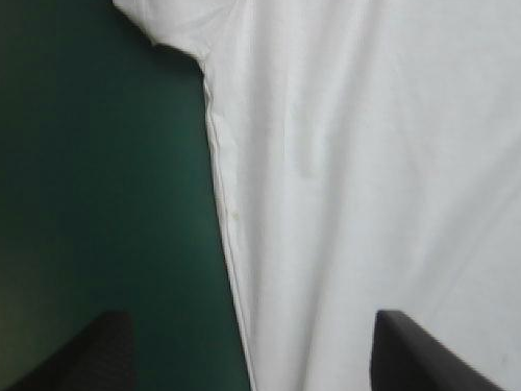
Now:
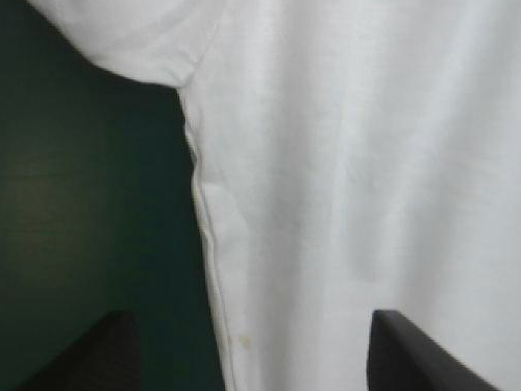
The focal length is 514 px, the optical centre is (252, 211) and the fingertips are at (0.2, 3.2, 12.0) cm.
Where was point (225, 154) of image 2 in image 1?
[224, 100]
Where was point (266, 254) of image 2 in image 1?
[247, 160]
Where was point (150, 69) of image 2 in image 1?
[189, 45]
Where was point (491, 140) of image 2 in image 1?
[366, 95]
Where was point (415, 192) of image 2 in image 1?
[329, 127]
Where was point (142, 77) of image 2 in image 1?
[184, 48]
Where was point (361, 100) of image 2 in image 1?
[297, 70]
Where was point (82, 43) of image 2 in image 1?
[155, 29]
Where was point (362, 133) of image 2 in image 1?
[298, 90]
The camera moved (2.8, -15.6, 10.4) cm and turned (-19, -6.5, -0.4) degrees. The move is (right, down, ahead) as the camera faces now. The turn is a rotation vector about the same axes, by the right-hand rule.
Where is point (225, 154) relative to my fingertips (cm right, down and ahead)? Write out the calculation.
Match in image 1: (224, 100)
Lens distortion: small
With the camera's turn undone = (224, 100) rotated by (19, 6.5, 0.4) degrees = (285, -100)
Parallax in y = -100 − 154 = -254 px
Pixels from centre = -100 − 211 = -311 px
Depth = (focal length × move down − pixels from centre × move ahead) ÷ parallax = (514 × (-15.6) − (-311) × 10.4) ÷ (-254) = (-8018.4 − (-3234.4)) ÷ (-254) = -4784 ÷ (-254) = 18.8 cm
Right of the camera = (x − centre x) × depth ÷ focal length = (225 − 252) × 18.8 ÷ 514 = -1.0 cm
Down from the camera = (y − centre y) × depth ÷ focal length = (154 − 211) × 18.8 ÷ 514 = -2.1 cm
From the fingertips = (right, down, depth) − fingertips = (-1.0, -2.1, 18.8) − (0.2, 3.2, 12.0) = (-1.2, -5.3, 6.8) cm
If I closed now, would that point be between the fingertips? no
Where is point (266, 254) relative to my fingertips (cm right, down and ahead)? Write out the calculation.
Match in image 1: (247, 160)
Lens distortion: small
With the camera's turn undone = (247, 160) rotated by (19, 6.5, 0.4) degrees = (309, -26)
Parallax in y = -26 − 254 = -280 px
Pixels from centre = -26 − 211 = -237 px
Depth = (focal length × move down − pixels from centre × move ahead) ÷ parallax = (514 × (-15.6) − (-237) × 10.4) ÷ (-280) = (-8018.4 − (-2464.8)) ÷ (-280) = -5553.6 ÷ (-280) = 19.8 cm
Right of the camera = (x − centre x) × depth ÷ focal length = (266 − 252) × 19.8 ÷ 514 = 0.5 cm
Down from the camera = (y − centre y) × depth ÷ focal length = (254 − 211) × 19.8 ÷ 514 = 1.7 cm
From the fingertips = (right, down, depth) − fingertips = (0.5, 1.7, 19.8) − (0.2, 3.2, 12.0) = (0.3, -1.5, 7.8) cm
If I closed now, would that point be between the fingertips? no
